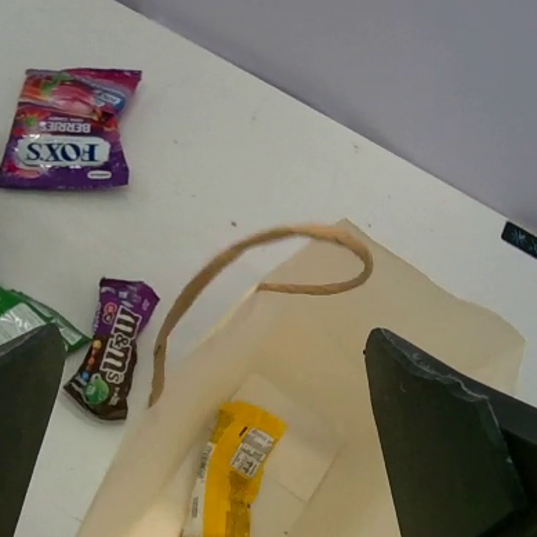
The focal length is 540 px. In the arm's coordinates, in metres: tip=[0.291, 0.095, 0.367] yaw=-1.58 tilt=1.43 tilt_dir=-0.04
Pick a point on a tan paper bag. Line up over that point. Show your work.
Tan paper bag: pixel (265, 365)
Going straight down, the gripper lands at: (157, 514)
Error right in the picture ~ 0.086 m
Error up in the picture ~ 0.124 m
Picture right, in the arm's axes = (cos(yaw), sin(yaw)) = (cos(-1.58), sin(-1.58)) = (-0.009, -1.000)
Picture up, in the arm's axes = (-sin(yaw), cos(yaw)) = (1.000, -0.009)
Move = error right * picture right + error up * picture up = 0.086 * (-0.009, -1.000) + 0.124 * (1.000, -0.009) = (0.123, -0.087) m
Target = tip + move = (0.291, 0.095) + (0.123, -0.087) = (0.414, 0.008) m
Distance to move = sqrt(0.123**2 + (-0.087)**2) = 0.151 m
Lined up before moving (within 0.02 m)? 0.151 >= 0.02, so no
